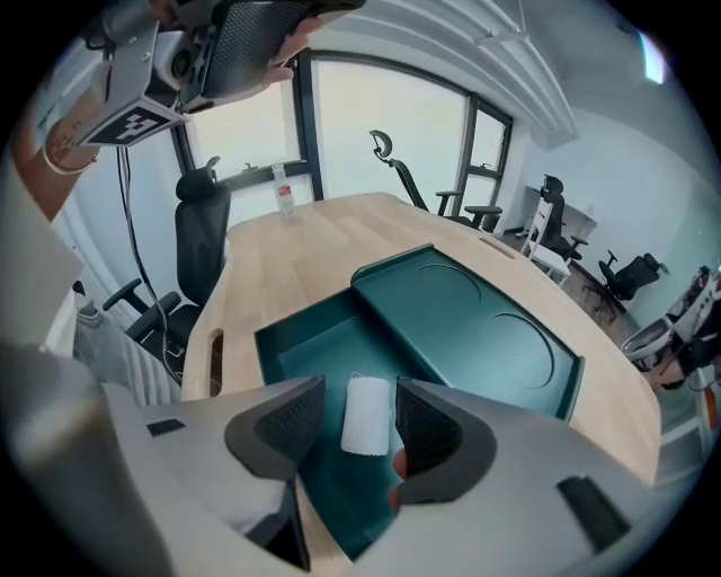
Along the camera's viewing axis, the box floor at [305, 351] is 8.0 in out.
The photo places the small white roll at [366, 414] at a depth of 4.9 in.
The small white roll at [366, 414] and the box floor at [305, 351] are 4.4 in apart.
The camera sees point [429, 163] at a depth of 54.9 in.
